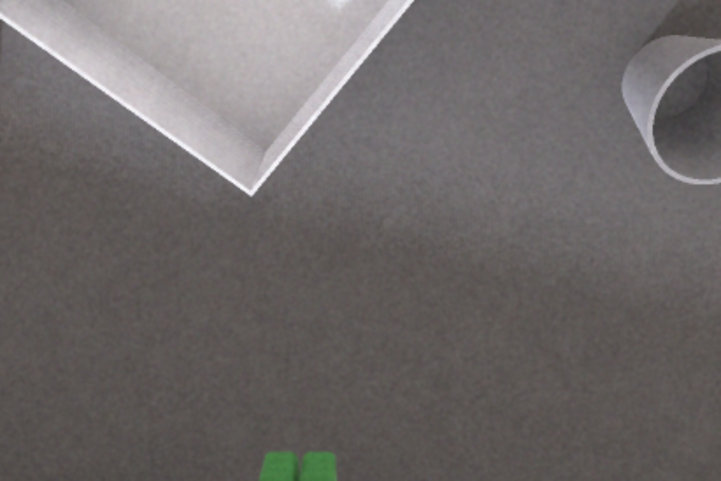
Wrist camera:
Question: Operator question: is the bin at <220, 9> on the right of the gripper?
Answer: No

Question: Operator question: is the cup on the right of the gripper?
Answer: Yes

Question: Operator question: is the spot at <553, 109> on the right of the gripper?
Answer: Yes

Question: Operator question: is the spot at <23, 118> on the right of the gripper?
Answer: No

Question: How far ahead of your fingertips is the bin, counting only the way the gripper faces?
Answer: 13.8 inches

